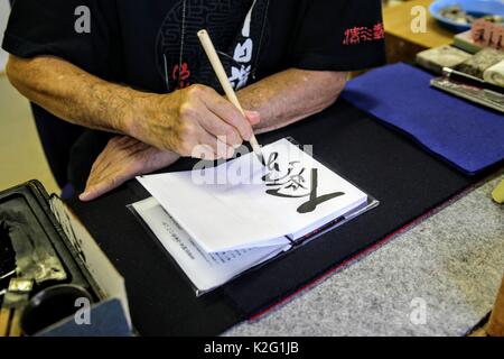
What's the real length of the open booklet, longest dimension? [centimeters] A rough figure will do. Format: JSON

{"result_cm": 20}

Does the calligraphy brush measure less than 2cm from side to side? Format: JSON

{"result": true}

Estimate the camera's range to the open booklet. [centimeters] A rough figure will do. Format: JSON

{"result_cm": 73}

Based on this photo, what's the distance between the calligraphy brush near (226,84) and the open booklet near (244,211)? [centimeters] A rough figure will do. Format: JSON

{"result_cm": 13}

